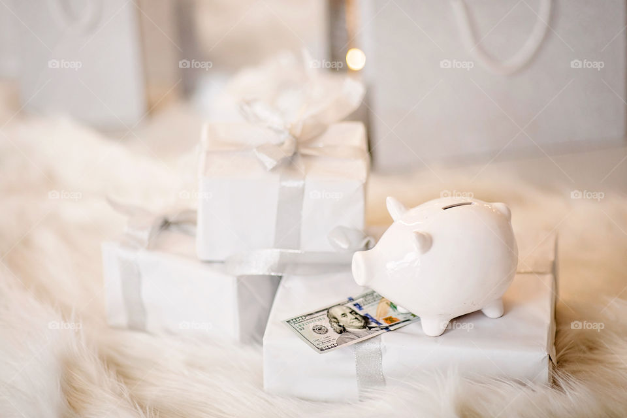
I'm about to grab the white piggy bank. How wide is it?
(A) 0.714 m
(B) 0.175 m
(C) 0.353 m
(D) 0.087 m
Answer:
(B) 0.175 m
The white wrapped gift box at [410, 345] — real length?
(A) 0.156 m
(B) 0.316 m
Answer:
(B) 0.316 m
